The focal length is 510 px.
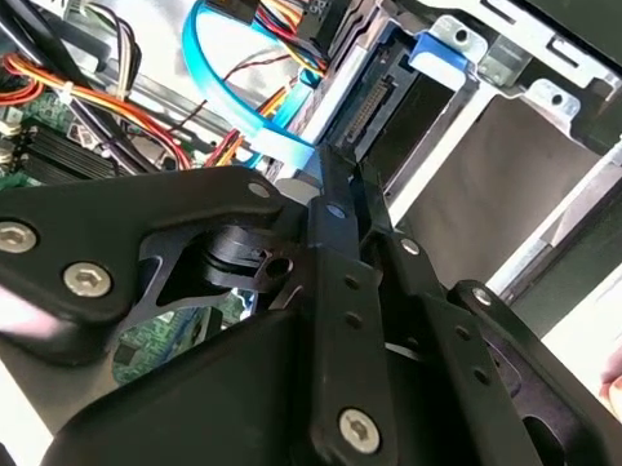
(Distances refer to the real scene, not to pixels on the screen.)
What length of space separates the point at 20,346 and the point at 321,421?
0.04 metres

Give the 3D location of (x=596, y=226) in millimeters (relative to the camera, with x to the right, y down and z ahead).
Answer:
(88, -2, 157)

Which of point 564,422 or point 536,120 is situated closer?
point 564,422

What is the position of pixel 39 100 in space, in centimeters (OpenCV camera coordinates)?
(-16.4, -8.0, 30.1)

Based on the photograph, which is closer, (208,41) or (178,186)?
(178,186)

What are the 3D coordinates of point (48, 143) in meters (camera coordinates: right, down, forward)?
(-0.162, -0.055, 0.309)

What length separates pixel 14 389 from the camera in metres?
0.07

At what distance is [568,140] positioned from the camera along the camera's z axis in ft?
0.61

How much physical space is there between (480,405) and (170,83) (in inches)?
11.22

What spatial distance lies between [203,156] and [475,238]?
17.9 cm

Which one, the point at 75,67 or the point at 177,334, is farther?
the point at 177,334

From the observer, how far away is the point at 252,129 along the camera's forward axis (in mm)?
152

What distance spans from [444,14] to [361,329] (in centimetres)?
10.0

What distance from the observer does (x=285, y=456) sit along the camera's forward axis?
0.07m

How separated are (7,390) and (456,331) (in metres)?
0.07

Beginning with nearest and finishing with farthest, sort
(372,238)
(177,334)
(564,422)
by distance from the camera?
(564,422) → (372,238) → (177,334)

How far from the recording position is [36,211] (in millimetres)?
78

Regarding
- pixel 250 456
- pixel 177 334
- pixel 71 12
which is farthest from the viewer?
pixel 177 334

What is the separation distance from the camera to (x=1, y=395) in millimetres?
69

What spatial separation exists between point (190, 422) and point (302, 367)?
0.02 meters

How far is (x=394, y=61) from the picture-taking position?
6.03 inches

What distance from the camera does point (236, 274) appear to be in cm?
11.3

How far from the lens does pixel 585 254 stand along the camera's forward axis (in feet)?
0.53
